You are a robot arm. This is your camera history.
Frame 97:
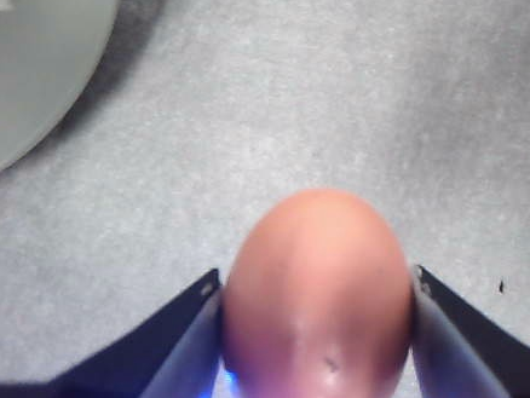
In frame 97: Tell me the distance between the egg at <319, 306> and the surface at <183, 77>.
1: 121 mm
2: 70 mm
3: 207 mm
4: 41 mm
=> 3
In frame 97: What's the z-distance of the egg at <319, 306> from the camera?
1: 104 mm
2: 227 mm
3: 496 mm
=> 1
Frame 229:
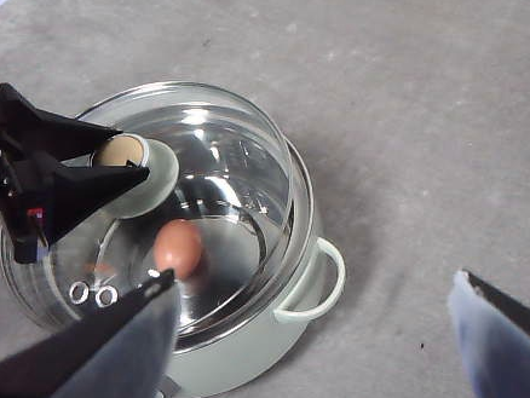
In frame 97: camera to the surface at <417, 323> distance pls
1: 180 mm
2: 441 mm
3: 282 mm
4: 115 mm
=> 4
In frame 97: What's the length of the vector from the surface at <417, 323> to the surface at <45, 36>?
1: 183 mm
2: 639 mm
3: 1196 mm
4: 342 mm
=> 1
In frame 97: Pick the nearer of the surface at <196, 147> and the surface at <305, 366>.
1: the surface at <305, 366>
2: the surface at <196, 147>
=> 1
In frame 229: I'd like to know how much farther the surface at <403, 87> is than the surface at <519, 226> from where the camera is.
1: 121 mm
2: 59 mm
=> 1
